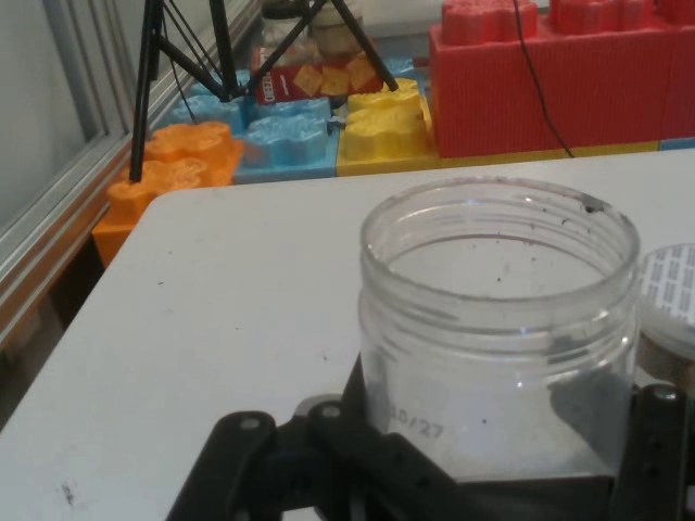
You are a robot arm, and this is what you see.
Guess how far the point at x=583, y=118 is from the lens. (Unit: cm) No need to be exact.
85 cm

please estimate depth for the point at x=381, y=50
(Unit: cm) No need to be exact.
124 cm

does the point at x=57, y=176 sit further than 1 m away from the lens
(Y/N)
N

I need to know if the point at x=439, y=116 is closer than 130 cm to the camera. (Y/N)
Y

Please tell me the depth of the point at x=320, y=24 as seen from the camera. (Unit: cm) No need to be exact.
99 cm

